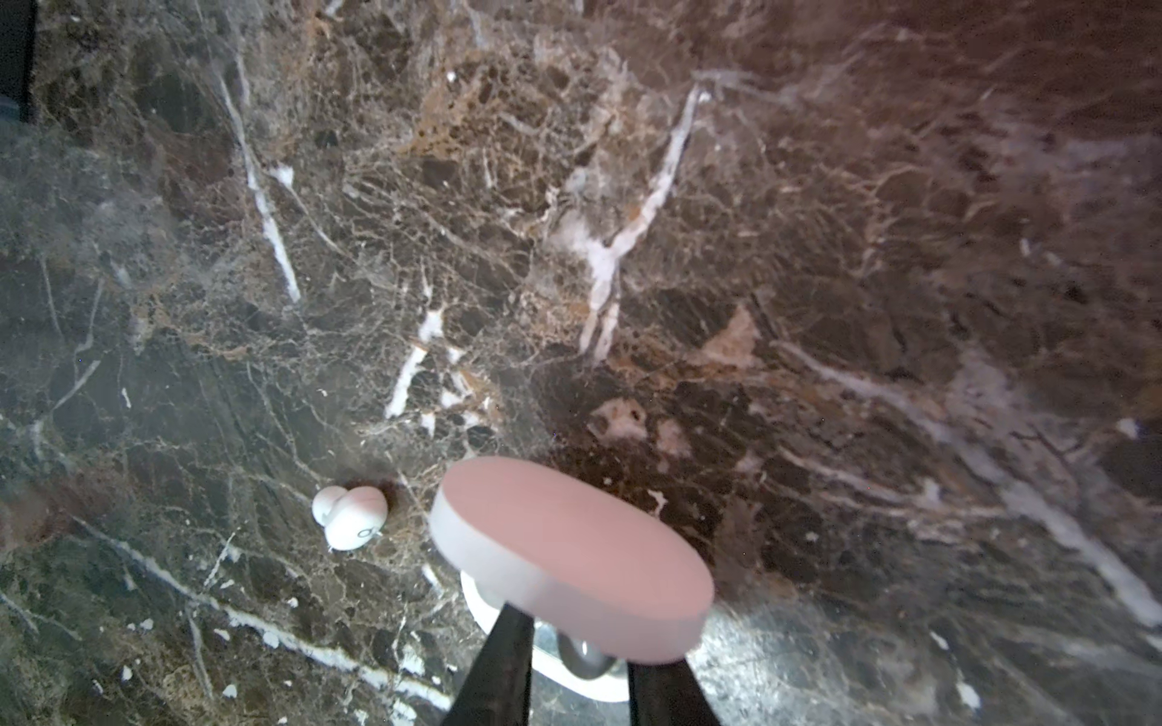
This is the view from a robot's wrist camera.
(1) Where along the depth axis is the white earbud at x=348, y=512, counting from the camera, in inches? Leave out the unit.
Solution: 5.1
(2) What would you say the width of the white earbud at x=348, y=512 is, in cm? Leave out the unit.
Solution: 1.8
